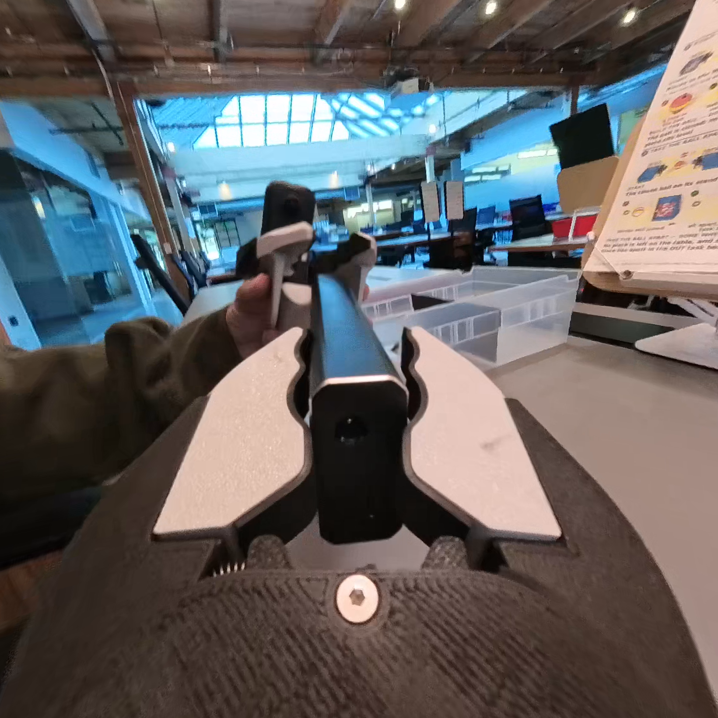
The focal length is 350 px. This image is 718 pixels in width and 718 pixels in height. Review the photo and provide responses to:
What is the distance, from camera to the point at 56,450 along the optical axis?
308mm

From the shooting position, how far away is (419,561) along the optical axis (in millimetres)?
213

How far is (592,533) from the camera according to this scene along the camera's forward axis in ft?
0.207

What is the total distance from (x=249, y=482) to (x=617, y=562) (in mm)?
66

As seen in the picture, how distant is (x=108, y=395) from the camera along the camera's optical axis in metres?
0.319

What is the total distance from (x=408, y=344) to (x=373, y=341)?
0.041 feet

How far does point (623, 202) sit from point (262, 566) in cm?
53.3

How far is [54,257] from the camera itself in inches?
175.57

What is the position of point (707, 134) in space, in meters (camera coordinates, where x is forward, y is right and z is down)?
(0.359, 0.357, -0.230)

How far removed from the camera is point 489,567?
0.066 meters

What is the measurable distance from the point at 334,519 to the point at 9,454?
1.155 feet

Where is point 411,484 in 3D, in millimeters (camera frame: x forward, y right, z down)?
(72, 11, 25)

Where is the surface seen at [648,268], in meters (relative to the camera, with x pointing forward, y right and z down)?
(0.371, 0.304, -0.096)

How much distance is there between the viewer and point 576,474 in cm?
7.4

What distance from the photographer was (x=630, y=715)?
0.135 feet

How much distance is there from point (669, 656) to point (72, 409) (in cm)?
39.7

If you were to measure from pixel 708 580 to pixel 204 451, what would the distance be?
9.87 inches

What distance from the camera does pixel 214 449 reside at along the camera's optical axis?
78 millimetres
